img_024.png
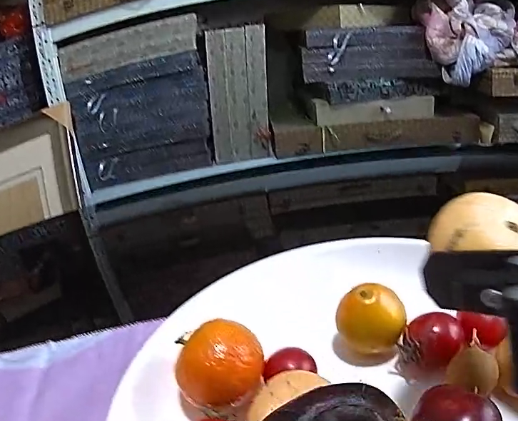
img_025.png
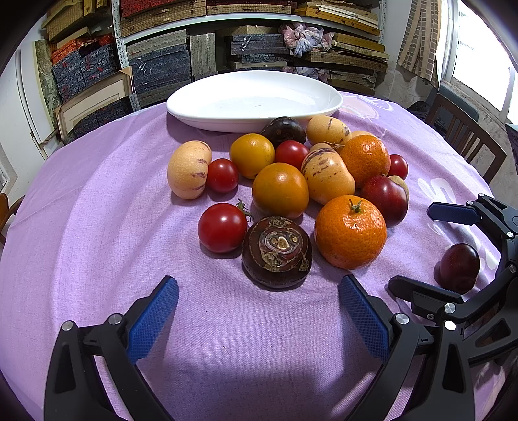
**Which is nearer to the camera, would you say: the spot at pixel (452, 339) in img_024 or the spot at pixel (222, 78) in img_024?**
the spot at pixel (452, 339) in img_024

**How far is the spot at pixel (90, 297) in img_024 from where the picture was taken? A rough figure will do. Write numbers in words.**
fourteen inches

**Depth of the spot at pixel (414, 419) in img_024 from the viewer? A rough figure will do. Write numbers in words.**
six inches

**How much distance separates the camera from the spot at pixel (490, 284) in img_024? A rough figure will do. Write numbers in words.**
four inches

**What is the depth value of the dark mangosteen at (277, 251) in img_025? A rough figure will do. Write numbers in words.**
four inches

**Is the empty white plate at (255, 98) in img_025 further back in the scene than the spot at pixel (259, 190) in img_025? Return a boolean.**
true

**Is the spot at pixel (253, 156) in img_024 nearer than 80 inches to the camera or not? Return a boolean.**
true

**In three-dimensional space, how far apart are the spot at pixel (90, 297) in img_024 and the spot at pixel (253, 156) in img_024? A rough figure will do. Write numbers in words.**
thirty-nine inches

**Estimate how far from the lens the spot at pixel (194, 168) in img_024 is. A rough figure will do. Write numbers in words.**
fifty-one inches

